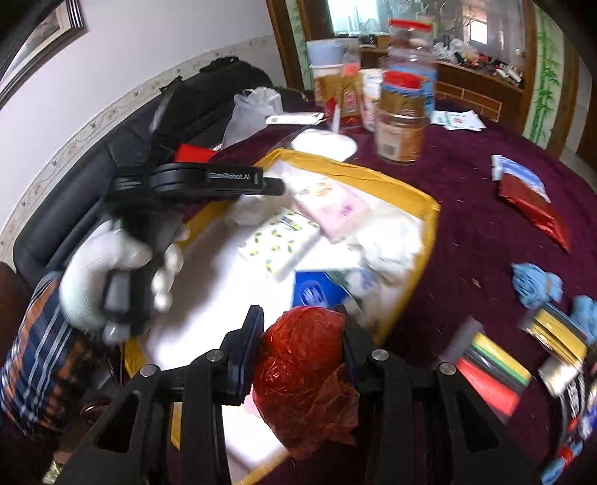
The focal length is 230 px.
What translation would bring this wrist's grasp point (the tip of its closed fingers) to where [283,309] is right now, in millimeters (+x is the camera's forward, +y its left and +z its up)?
(77, 14, -17)

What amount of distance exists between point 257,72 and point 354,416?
1.572 m

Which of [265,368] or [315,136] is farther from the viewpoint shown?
[315,136]

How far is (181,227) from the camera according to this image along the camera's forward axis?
172mm

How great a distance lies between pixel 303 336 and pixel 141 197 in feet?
0.416

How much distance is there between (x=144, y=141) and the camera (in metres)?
0.819

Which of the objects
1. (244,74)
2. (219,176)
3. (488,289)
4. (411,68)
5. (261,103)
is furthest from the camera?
(244,74)

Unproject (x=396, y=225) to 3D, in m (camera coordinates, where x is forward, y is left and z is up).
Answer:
(0.186, -0.085, 0.022)

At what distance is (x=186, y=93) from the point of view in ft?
0.436

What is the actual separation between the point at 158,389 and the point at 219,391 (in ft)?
0.072

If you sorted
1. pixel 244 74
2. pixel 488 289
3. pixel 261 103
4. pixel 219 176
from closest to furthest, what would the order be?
pixel 219 176, pixel 488 289, pixel 261 103, pixel 244 74

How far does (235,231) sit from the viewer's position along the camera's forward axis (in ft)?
0.884

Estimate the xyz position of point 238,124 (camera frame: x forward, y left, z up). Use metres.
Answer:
(0.829, 0.244, 0.525)

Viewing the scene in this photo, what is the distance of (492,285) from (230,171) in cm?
27.2

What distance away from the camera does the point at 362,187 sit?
0.256 metres

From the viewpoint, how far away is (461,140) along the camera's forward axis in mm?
325

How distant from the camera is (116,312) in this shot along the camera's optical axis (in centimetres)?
12.8

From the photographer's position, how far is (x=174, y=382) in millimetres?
64

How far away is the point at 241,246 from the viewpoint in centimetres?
23.0

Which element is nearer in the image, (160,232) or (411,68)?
(160,232)

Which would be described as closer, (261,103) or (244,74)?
(261,103)

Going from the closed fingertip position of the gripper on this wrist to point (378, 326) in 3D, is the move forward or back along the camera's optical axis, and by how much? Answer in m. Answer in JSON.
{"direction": "forward", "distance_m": 0.031}

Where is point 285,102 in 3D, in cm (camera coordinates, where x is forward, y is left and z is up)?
(105.7, 6.8, 80.7)

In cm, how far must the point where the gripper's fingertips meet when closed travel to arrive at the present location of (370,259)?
8.7

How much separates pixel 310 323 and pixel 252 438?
5.29 inches

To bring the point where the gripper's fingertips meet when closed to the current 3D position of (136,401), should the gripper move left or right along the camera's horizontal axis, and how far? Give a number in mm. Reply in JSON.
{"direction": "left", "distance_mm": 55}

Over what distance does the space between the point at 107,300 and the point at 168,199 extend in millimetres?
88
